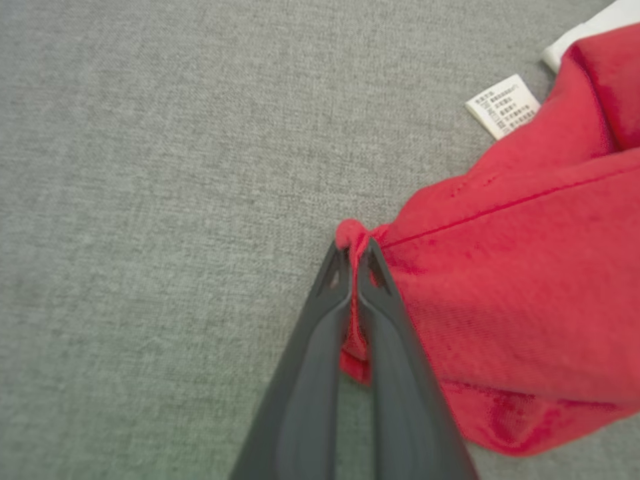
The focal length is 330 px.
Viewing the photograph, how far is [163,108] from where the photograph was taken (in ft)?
0.36

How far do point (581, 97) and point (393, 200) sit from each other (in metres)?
0.08

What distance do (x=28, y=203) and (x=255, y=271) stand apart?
0.231ft

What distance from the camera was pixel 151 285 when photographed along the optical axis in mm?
91

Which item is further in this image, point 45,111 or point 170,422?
point 45,111

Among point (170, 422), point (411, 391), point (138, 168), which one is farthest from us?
point (138, 168)

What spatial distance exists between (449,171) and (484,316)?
0.05 meters

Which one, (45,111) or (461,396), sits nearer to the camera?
(461,396)

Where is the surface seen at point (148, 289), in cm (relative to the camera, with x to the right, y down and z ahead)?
(-4.6, 1.3, 9.0)

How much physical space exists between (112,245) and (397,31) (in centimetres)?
12.7

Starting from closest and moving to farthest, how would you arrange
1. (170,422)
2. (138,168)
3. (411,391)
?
(411,391)
(170,422)
(138,168)

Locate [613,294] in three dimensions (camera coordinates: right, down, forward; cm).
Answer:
(6.7, 1.3, 6.8)

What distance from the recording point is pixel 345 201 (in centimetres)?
10.0

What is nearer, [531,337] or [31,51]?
[531,337]

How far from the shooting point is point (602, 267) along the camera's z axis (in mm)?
69

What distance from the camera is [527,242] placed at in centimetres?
7.5

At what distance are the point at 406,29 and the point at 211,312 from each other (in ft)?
0.42

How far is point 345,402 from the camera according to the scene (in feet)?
0.28

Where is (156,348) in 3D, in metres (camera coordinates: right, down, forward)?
(-0.042, 0.028, 0.086)

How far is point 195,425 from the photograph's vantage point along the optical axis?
0.08 m

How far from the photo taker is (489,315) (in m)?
0.07

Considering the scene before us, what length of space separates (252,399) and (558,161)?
0.367ft

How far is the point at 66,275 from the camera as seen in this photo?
0.09m
